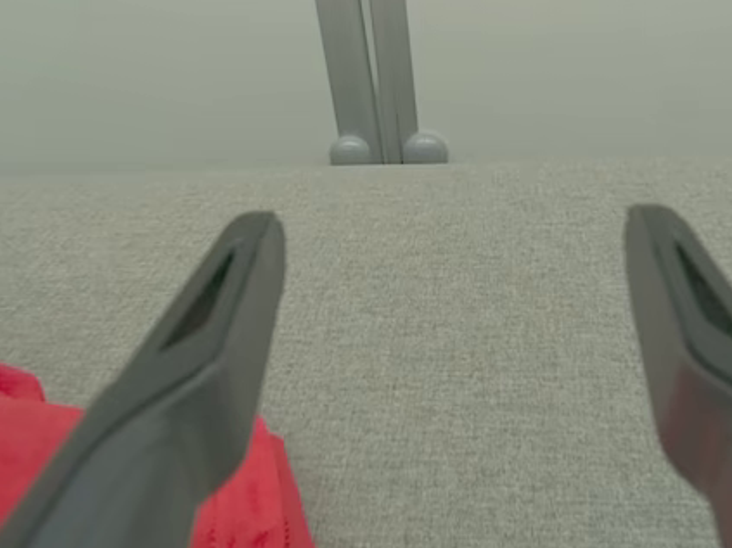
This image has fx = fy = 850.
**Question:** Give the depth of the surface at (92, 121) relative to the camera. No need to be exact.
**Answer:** 0.80 m from the camera.

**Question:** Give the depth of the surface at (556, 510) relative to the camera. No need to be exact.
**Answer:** 0.26 m from the camera.

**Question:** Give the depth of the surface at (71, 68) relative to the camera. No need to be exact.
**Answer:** 0.77 m from the camera.

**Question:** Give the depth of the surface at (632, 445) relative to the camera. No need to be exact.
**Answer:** 0.28 m from the camera.

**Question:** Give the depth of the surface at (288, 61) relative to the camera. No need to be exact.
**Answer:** 0.73 m from the camera.

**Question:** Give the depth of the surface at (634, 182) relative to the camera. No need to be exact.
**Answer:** 0.41 m from the camera.

